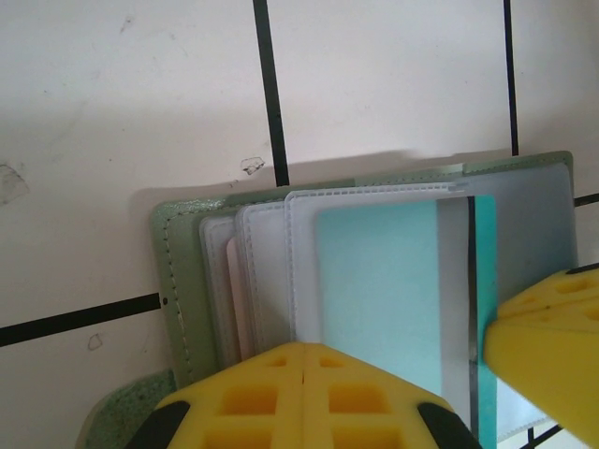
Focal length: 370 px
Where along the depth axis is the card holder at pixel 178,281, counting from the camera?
About 8.8 cm
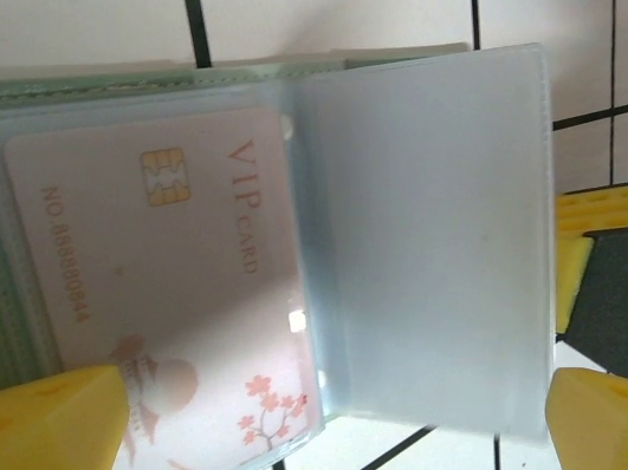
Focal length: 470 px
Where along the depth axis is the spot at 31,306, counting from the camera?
About 9.3 cm
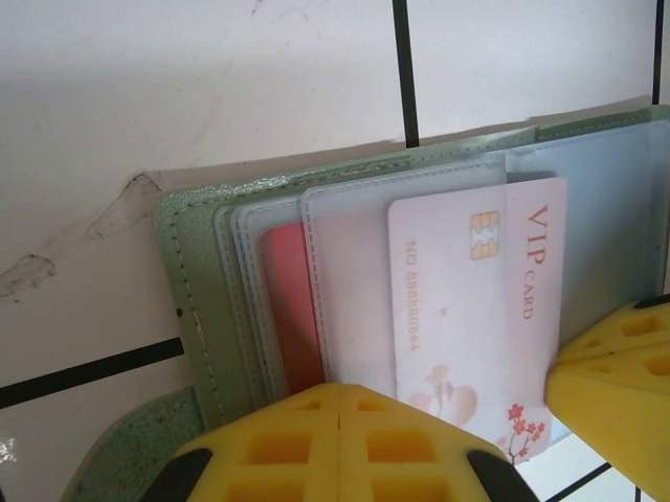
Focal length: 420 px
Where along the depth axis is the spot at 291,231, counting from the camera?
About 8.5 cm
